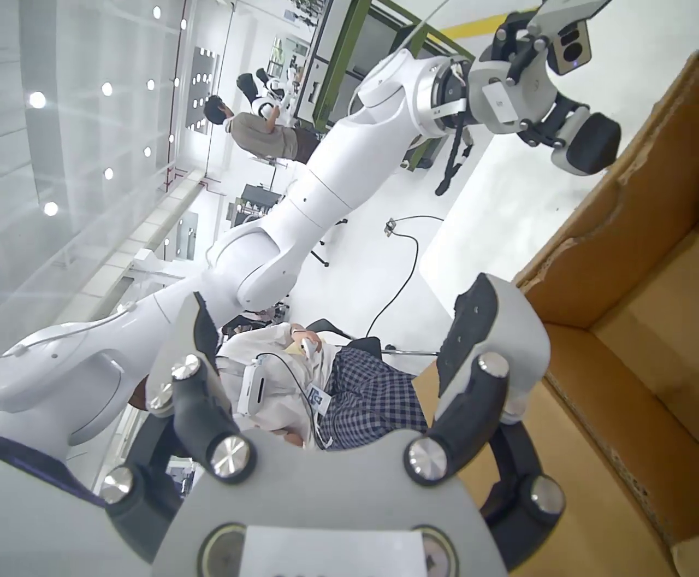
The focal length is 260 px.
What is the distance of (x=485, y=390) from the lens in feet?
0.220

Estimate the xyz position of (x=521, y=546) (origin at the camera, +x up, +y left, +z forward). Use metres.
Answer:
(-0.059, -0.042, 0.051)

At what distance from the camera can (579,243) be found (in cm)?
20.0

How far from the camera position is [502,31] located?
176mm

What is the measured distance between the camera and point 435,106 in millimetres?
261

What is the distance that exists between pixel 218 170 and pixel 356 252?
153.78 inches

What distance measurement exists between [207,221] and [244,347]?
4600 mm

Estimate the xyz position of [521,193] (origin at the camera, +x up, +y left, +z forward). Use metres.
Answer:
(0.143, -0.301, 0.405)

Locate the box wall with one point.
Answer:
[628,307]

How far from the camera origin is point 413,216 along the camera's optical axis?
1.706 metres

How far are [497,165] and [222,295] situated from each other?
518 mm

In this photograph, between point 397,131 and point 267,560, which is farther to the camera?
point 397,131

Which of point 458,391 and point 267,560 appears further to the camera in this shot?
point 458,391

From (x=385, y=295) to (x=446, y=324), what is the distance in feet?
1.950

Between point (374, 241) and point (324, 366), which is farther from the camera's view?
point (374, 241)

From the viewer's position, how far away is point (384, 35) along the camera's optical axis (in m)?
1.256

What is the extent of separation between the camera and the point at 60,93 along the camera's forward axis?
281.2 cm

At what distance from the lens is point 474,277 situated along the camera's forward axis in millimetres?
468
